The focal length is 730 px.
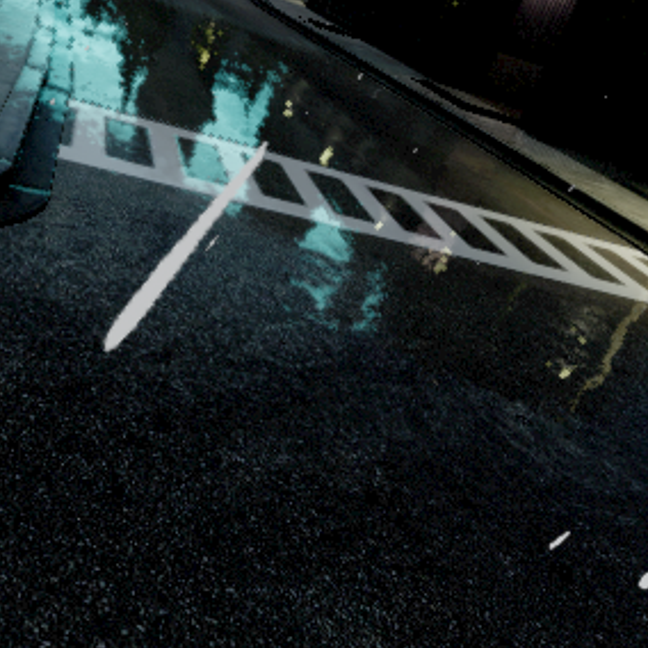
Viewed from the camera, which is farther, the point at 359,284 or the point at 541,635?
the point at 359,284

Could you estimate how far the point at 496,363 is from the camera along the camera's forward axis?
24.3ft

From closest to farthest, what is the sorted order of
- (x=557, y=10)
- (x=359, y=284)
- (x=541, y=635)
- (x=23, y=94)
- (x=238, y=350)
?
(x=541, y=635)
(x=238, y=350)
(x=359, y=284)
(x=23, y=94)
(x=557, y=10)

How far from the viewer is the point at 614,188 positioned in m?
19.0

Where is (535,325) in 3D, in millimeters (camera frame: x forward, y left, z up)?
(8825, -2322, -13)

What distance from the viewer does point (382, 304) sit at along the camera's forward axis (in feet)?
25.3

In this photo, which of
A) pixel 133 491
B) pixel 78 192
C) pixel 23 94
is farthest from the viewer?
pixel 23 94

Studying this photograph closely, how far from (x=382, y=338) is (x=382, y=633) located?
350 cm

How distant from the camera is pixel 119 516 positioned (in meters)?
3.72

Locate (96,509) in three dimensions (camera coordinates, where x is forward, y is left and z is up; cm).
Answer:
(370, 121, -98)

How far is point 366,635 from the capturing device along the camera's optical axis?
371 centimetres

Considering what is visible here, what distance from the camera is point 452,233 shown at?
440 inches

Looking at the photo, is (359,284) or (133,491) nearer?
(133,491)

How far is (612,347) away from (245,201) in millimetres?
4641

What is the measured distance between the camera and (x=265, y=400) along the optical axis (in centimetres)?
526

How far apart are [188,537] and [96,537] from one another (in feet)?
1.62

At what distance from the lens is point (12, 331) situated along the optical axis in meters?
4.79

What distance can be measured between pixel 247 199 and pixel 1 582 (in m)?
6.73

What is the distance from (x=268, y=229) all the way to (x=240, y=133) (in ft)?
14.2

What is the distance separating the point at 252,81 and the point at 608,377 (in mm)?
12023

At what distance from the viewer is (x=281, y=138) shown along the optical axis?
1294cm

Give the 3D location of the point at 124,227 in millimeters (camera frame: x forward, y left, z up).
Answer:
(7069, 2018, 972)

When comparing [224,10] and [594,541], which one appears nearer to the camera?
[594,541]
